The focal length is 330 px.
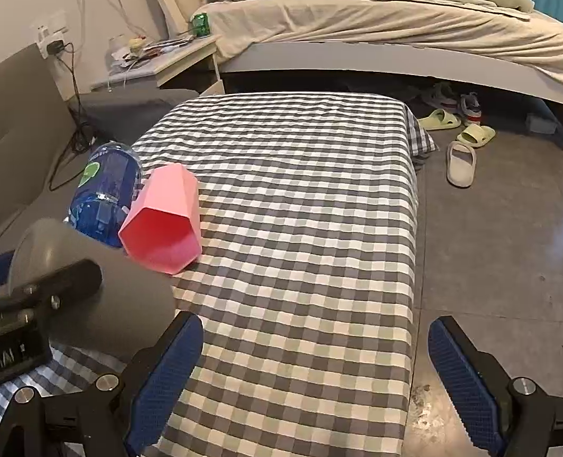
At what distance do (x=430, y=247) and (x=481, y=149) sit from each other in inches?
26.34

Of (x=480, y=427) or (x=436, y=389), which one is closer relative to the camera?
(x=480, y=427)

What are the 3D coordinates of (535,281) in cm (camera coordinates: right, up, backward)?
(72.5, -15.7, -72.1)

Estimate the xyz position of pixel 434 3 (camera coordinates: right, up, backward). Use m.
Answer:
(0.639, 0.999, -1.064)

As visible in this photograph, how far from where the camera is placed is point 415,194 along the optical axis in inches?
12.77

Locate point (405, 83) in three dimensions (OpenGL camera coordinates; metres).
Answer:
(0.630, 0.760, -1.490)

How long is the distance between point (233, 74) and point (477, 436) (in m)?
1.77

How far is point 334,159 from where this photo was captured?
0.36m

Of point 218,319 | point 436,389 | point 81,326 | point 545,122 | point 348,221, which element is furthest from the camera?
point 545,122

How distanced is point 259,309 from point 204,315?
1.67 inches

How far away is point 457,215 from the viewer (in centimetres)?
95.7

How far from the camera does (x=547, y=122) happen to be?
1211mm

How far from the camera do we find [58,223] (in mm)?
156

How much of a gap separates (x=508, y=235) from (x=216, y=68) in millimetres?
1414

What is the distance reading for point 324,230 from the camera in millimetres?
280

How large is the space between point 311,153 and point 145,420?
0.34 meters

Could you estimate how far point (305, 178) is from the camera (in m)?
0.34

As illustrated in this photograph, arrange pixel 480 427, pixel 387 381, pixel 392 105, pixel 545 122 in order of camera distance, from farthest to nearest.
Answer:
pixel 545 122
pixel 392 105
pixel 387 381
pixel 480 427

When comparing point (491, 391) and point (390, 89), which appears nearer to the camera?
point (491, 391)

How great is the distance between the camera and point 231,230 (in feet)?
0.97

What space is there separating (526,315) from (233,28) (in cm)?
162.5

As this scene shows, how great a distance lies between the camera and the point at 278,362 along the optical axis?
0.20 m
